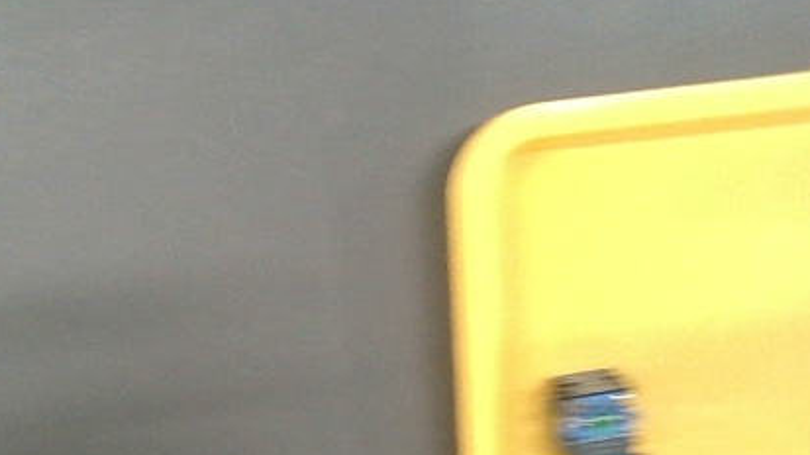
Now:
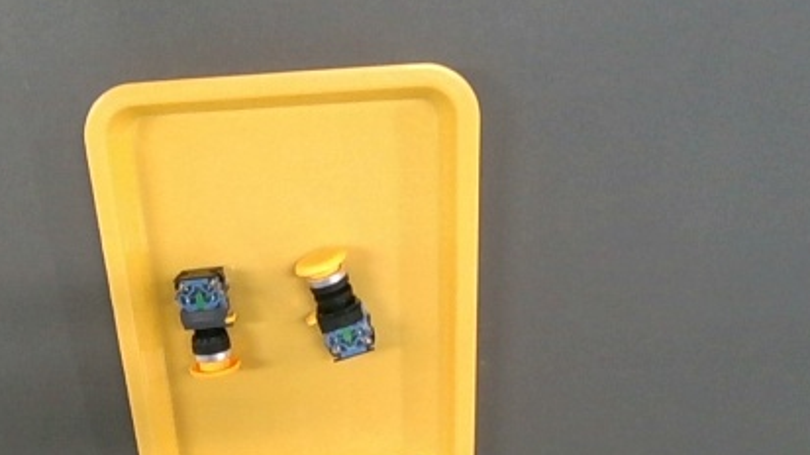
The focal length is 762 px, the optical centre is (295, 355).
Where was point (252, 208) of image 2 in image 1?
[665, 281]
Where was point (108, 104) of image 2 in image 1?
[501, 137]
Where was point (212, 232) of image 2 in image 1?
[601, 318]
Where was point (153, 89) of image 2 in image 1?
[573, 109]
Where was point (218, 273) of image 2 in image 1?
[616, 379]
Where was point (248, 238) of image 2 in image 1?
[653, 324]
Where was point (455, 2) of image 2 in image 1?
out of view
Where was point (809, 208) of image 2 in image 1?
out of view
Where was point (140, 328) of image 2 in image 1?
out of view
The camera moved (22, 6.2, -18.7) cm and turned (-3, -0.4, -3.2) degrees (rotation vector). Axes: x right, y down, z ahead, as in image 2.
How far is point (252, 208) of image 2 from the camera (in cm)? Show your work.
In image 1: (665, 281)
Lens distortion: small
Without the rotation = (665, 281) rotated by (3, 0.4, 3.2) degrees = (678, 261)
Shift in x = 678 - 252 = 426 px
Pixels from centre = 678 - 295 = 383 px
Depth = (focal length · move right - pixels from centre · move ahead) / shift = (762 · 22 - 383 · (-18.7)) / 426 = (16764 - (-7162.1)) / 426 = 23926.1 / 426 = 56.2 cm
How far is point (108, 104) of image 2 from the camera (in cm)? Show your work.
In image 1: (501, 137)
Lens distortion: small
Without the rotation = (501, 137) rotated by (3, 0.4, 3.2) degrees = (523, 105)
Shift in x = 523 - 108 = 415 px
Pixels from centre = 523 - 295 = 228 px
Depth = (focal length · move right - pixels from centre · move ahead) / shift = (762 · 22 - 228 · (-18.7)) / 415 = (16764 - (-4263.6)) / 415 = 21027.6 / 415 = 50.7 cm
